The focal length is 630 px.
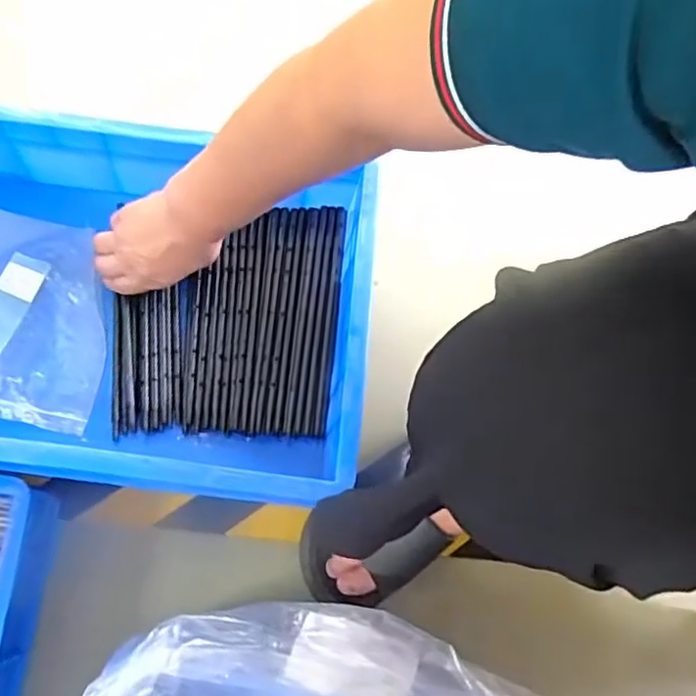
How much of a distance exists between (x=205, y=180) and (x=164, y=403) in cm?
23.2

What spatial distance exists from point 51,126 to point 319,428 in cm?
36.3

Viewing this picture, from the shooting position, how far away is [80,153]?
0.57 metres

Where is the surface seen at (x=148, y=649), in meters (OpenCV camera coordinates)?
(-0.151, 0.225, 0.468)

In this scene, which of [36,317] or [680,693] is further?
[680,693]

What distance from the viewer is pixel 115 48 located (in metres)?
1.15

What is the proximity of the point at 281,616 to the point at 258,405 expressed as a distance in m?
0.18

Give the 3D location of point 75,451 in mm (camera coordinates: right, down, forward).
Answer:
(-202, 77, 451)

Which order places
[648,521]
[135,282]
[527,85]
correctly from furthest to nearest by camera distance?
1. [135,282]
2. [648,521]
3. [527,85]

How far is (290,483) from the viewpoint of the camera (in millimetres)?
471

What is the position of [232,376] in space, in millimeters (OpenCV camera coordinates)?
(-109, 26, 581)

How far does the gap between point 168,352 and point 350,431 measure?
200 millimetres

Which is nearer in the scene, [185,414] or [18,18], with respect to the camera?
[185,414]

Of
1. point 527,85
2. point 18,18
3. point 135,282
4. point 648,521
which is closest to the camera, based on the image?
point 527,85

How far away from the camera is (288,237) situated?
61.6cm

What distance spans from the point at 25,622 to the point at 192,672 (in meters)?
0.26

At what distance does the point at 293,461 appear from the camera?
577 mm

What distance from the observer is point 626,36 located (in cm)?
21.1

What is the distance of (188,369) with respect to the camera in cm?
57.8

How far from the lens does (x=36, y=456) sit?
1.484 feet

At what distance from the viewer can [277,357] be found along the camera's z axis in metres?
0.58

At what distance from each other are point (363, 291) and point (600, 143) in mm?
270

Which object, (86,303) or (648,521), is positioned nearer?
(648,521)
